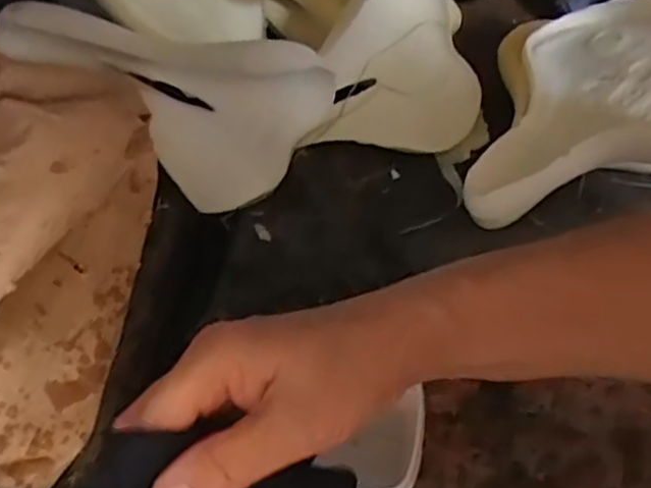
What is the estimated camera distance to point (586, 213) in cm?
65.2

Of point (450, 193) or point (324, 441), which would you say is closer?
point (324, 441)

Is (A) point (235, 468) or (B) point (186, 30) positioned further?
(B) point (186, 30)

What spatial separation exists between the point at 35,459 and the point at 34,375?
60mm

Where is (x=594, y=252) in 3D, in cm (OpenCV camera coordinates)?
(10.9, 0.3, 27.9)

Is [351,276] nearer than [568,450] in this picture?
No

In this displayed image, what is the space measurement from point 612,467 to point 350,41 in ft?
1.385

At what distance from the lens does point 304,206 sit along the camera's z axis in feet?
2.194

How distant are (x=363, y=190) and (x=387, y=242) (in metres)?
0.057

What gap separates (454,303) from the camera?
276mm

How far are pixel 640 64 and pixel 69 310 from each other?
1.633ft

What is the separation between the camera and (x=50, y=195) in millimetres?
443

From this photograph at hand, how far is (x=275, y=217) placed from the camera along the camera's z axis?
0.660m

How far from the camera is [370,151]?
0.665m

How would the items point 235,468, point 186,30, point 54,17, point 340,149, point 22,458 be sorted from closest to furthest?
point 235,468, point 22,458, point 54,17, point 186,30, point 340,149

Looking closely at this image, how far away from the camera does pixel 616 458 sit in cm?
53.6

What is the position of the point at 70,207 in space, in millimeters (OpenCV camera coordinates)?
(-163, -23, 455)

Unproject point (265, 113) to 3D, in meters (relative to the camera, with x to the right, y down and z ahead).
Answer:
(-0.052, -0.113, 0.613)

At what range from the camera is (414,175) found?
672mm

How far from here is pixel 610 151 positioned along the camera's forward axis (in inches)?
22.11

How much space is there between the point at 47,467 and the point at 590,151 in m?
0.471

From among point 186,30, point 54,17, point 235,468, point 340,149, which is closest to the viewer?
point 235,468

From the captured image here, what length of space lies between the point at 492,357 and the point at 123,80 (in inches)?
14.84
